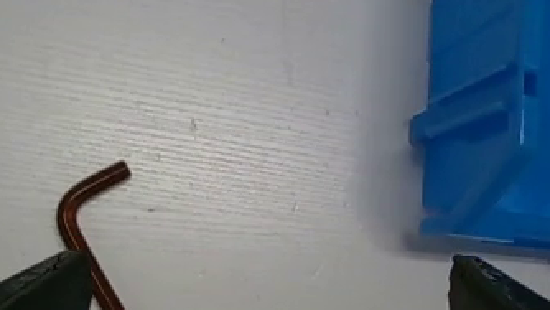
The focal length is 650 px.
Query: Tell the distance of the fingers tips to the hex key @ (112,173). Report lengths in inches. Tell me briefly.
Result: The distance separating the hex key @ (112,173) from the fingertips is 8.3 in.
